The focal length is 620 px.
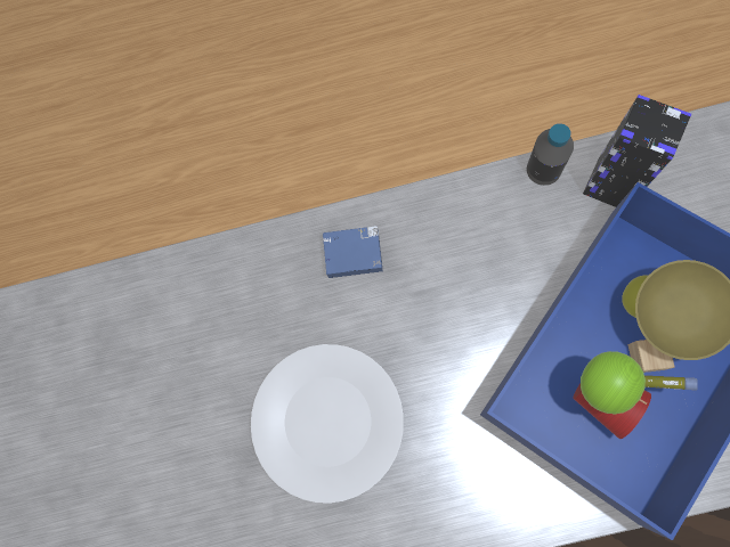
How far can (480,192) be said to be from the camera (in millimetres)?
1001

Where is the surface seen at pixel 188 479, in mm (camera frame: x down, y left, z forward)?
(311, 266, 938)

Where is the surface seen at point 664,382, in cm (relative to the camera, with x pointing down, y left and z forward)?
(14.1, -38.7, 80.2)

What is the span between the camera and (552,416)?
0.905m

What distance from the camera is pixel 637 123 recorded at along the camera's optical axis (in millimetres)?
794

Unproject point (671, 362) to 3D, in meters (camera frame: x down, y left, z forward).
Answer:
(0.125, -0.426, 0.865)

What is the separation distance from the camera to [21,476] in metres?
0.965

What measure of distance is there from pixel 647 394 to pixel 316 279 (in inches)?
20.00

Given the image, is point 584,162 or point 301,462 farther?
point 584,162

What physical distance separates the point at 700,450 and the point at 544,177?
440mm

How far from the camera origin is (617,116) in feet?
5.601

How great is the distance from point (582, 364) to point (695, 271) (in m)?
0.201

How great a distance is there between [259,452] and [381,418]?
188mm

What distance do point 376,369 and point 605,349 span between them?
339 mm

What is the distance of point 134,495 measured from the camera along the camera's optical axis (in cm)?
94.1

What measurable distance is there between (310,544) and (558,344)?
466mm

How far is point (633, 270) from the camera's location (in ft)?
3.095

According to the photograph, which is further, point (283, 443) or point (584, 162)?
point (584, 162)

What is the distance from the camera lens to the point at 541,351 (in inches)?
36.55

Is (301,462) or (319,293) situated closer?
(301,462)

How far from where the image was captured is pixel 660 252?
94.6 centimetres
